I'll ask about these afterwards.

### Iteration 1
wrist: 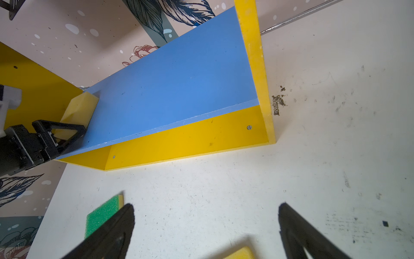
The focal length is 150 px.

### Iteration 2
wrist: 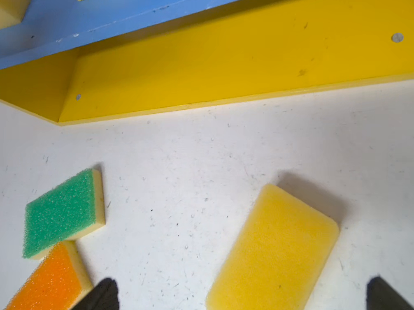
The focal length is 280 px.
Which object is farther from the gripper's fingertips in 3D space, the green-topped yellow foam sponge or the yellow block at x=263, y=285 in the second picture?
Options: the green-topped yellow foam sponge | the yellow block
the green-topped yellow foam sponge

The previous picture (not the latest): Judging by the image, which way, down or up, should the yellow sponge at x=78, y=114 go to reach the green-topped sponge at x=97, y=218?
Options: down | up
down

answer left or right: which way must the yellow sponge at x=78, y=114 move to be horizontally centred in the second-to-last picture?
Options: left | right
right

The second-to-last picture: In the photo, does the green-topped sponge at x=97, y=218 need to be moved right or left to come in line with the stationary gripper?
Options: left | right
right

